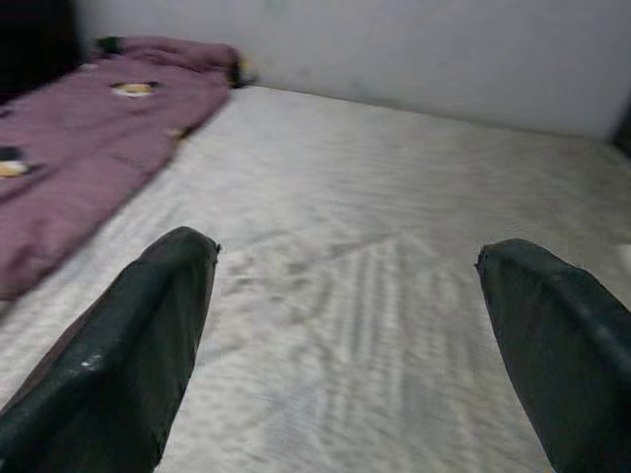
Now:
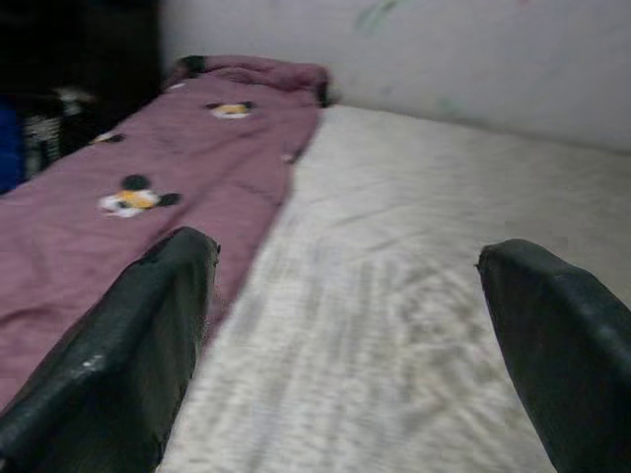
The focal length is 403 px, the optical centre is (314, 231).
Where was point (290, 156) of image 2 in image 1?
[179, 131]
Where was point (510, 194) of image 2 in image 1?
[394, 167]
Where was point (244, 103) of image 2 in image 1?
[149, 83]
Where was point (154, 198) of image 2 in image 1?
[22, 168]
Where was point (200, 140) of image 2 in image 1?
[91, 116]
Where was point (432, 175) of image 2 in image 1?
[322, 150]
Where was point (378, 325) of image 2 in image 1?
hidden
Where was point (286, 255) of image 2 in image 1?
[140, 220]
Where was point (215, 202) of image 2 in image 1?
[80, 171]
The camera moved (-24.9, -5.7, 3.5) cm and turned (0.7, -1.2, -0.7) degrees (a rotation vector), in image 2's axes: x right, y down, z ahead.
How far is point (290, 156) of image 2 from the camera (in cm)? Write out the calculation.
In image 1: (179, 131)
Lens distortion: small
Corrected for the turn = (179, 131) rotated by (-0.7, 1.2, 0.7) degrees = (190, 135)
Shift in x = 190 - 290 = -100 px
Pixels from centre = 190 - 314 = -124 px
Depth = (focal length * move right - pixels from centre * move ahead) / shift = (403 * (-24.9) - (-124) * 3.5) / (-100) = (-10034.7 - (-434)) / (-100) = -9600.7 / (-100) = 96.0 cm
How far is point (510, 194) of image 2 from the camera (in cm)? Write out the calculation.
In image 1: (394, 167)
Lens distortion: small
Corrected for the turn = (394, 167) rotated by (-0.7, 1.2, 0.7) degrees = (403, 173)
Shift in x = 403 - 510 = -107 px
Pixels from centre = 403 - 314 = 89 px
Depth = (focal length * move right - pixels from centre * move ahead) / shift = (403 * (-24.9) - 89 * 3.5) / (-107) = (-10034.7 - 311.5) / (-107) = -10346.2 / (-107) = 96.7 cm
